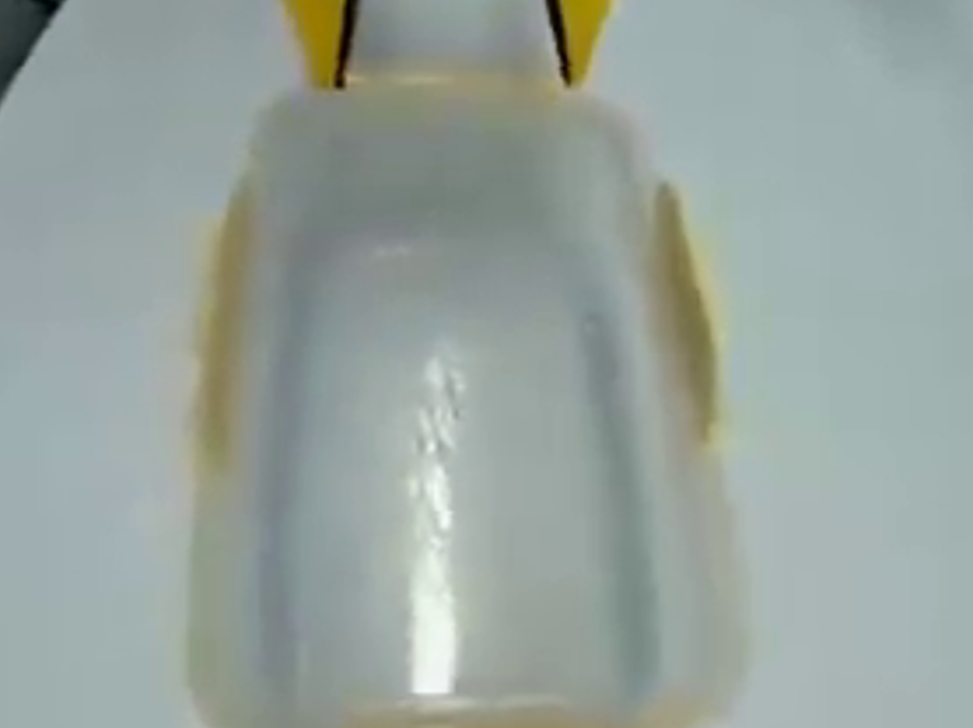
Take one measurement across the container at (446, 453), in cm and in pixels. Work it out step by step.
Actual span ≈ 16.6 cm
Edge pixels: (194, 439), (719, 439)
Span in the image = 719 − 194 = 525 px
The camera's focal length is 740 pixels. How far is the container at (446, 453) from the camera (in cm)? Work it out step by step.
Depth = focal length × actual span / span in the image = 740 × 16.6 / 525 = 23.4 cm
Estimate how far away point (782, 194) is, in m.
0.280
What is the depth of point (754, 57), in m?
0.321
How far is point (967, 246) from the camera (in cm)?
28.4
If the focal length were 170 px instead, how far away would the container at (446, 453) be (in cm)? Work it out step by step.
Depth = focal length × actual span / span in the image = 170 × 16.6 / 525 = 5.4 cm
